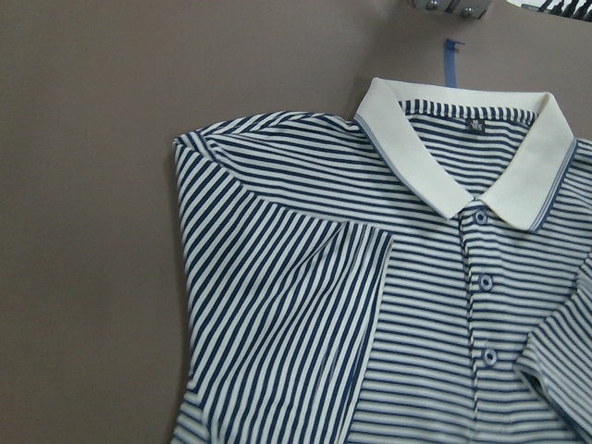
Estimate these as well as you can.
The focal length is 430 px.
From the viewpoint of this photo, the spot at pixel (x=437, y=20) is 37.2cm away.
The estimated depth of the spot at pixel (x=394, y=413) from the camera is 26.1cm.
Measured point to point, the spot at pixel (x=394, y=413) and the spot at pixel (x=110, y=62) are 30.0cm apart.
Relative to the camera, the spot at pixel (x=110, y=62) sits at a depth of 30.1cm.
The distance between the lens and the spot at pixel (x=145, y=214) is 27.5cm.
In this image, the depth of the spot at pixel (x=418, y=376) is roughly 27.1cm.
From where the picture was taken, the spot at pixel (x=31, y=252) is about 25.4cm away.
